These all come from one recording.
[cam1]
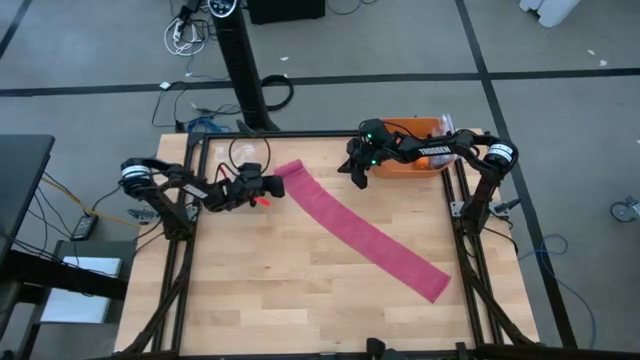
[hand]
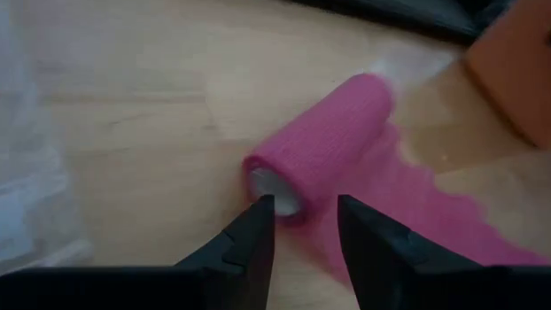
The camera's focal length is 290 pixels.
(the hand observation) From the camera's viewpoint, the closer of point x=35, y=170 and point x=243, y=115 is point x=35, y=170.
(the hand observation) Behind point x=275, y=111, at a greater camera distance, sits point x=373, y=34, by 13.3 centimetres.
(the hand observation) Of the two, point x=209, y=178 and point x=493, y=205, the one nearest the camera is point x=209, y=178.
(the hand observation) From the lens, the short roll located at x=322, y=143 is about 13.0 centimetres away.
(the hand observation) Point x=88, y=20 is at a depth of 14.4 centimetres.
